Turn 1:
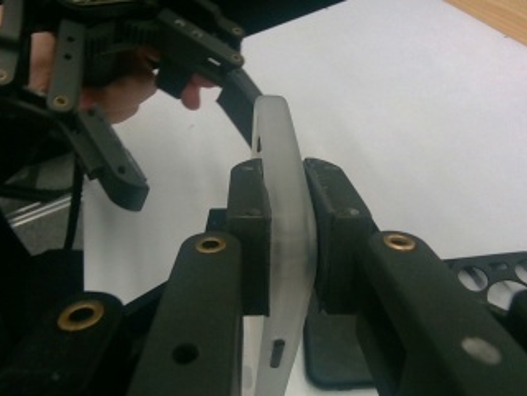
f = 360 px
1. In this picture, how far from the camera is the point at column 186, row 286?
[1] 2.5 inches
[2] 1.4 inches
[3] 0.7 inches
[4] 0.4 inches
1
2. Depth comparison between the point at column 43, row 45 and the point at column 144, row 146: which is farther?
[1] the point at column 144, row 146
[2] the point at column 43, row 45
1
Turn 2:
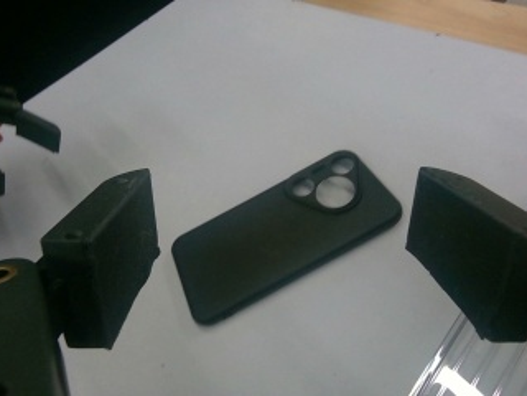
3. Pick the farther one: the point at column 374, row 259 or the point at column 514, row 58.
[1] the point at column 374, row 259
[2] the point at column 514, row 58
2
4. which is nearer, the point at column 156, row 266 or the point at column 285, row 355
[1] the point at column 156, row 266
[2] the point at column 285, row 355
2
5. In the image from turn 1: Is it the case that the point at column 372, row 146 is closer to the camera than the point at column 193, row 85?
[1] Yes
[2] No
2
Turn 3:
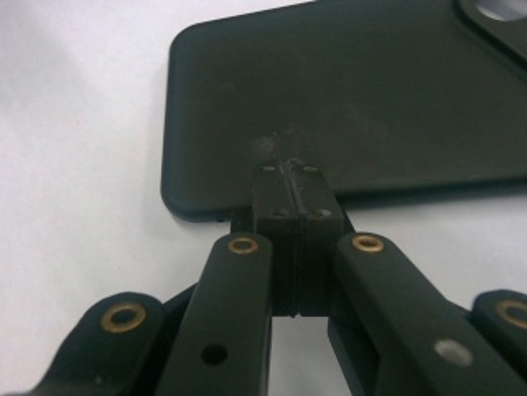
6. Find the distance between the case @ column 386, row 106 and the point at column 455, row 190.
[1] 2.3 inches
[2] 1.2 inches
2
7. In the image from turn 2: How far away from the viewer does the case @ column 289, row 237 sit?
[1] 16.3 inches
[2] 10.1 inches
2
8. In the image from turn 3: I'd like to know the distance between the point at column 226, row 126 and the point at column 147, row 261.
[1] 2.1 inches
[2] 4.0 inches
1
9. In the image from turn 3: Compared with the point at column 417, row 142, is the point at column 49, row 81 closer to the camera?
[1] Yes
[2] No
2
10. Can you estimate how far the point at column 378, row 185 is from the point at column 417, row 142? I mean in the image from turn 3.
0.8 inches
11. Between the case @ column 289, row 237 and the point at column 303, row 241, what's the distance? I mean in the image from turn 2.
0.5 inches
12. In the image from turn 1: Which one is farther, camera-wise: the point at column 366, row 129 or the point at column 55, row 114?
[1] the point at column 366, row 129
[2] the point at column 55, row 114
1
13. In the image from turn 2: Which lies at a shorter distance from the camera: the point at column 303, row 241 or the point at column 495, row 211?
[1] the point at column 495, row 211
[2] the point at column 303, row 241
1
